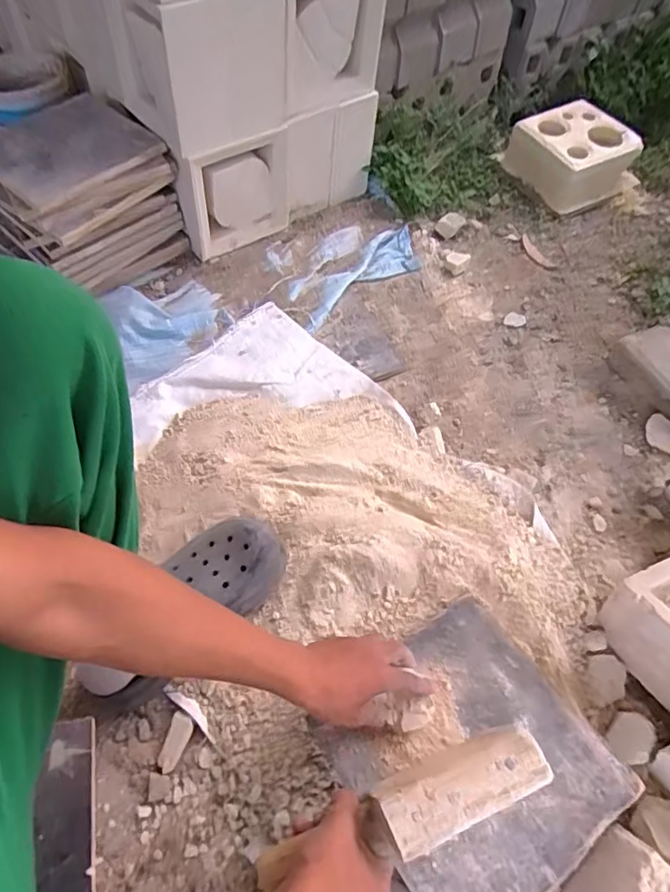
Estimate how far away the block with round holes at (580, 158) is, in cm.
126.7
